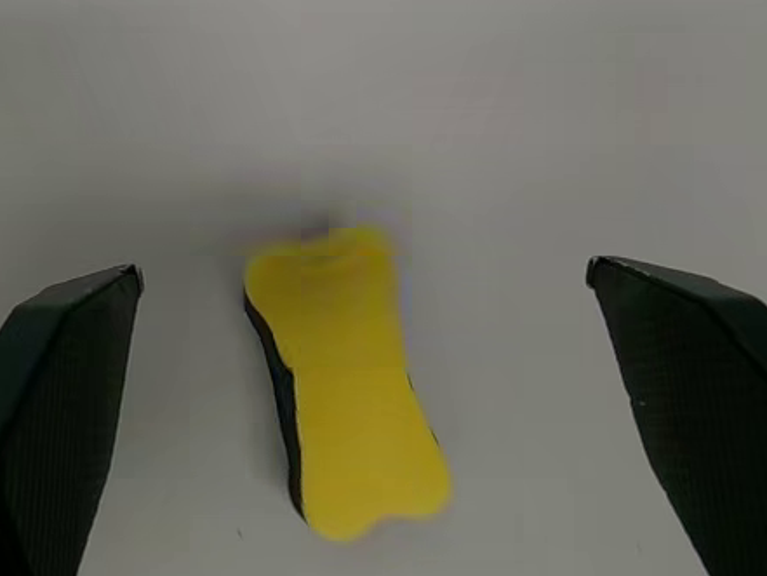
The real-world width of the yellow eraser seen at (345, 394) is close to 3.2 cm.
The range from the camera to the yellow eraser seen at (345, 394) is 16.0 cm.
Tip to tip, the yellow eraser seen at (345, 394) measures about 6.7 cm.
